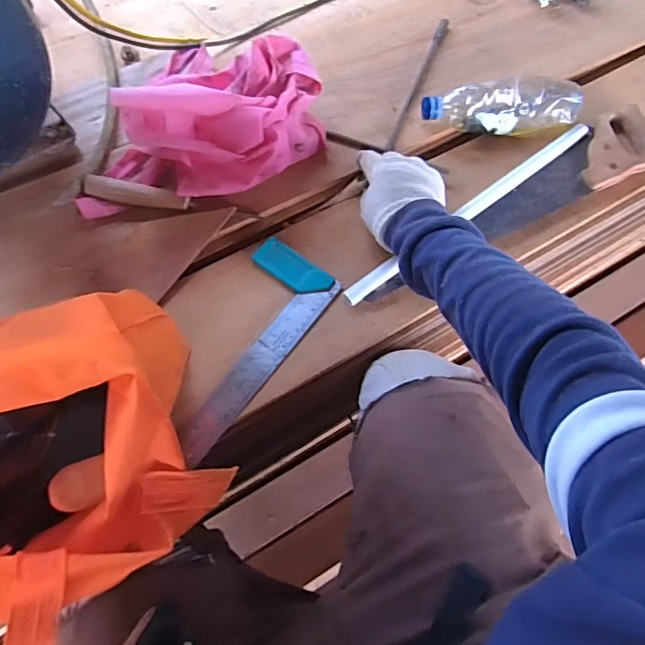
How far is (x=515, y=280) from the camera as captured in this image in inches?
17.08

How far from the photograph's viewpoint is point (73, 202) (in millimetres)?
631

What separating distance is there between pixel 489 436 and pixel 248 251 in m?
0.349

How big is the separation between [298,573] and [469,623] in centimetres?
34.1

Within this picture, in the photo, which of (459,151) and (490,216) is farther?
(459,151)

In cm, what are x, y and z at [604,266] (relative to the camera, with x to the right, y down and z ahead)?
(47.7, -9.8, 84.2)

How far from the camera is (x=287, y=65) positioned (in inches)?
24.11

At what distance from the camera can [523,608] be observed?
0.998 ft

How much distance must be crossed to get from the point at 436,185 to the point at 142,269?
1.200ft

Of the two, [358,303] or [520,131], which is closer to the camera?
[358,303]

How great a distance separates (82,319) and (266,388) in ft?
0.709

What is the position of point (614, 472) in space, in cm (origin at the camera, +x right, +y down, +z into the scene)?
(16.3, 8.1, 29.1)

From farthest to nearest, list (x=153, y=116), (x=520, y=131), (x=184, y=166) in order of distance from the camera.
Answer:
(x=520, y=131), (x=184, y=166), (x=153, y=116)

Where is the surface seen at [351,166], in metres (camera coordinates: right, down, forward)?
(0.041, -0.215, 0.682)

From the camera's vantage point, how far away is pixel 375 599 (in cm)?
47.5

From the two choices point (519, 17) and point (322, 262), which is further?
point (519, 17)

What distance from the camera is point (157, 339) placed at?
20.81 inches

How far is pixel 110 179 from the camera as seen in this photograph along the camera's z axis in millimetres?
639

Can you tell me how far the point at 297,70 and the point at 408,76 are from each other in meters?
0.205

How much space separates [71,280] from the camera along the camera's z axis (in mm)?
617

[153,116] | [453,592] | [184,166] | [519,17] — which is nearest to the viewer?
[453,592]

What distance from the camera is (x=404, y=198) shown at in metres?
0.562

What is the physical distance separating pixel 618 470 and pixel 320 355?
13.71 inches
